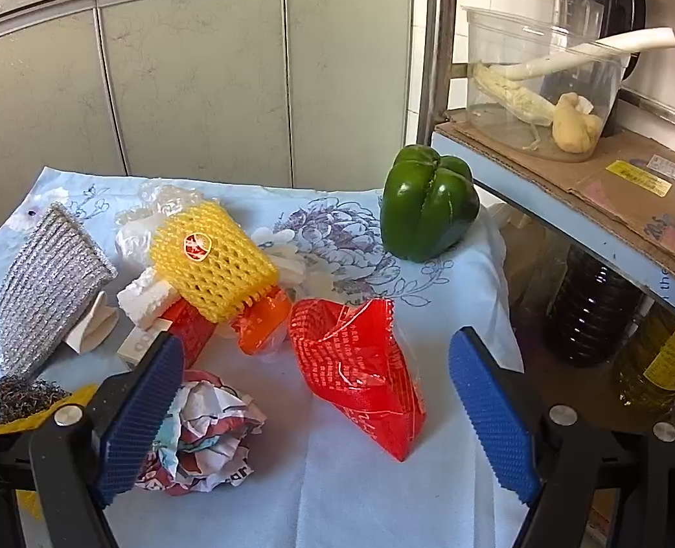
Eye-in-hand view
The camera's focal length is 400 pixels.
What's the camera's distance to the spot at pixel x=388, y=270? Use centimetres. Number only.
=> 32.1
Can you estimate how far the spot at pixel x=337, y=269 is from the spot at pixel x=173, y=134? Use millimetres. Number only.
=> 618
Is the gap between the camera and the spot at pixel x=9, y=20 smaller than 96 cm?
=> yes
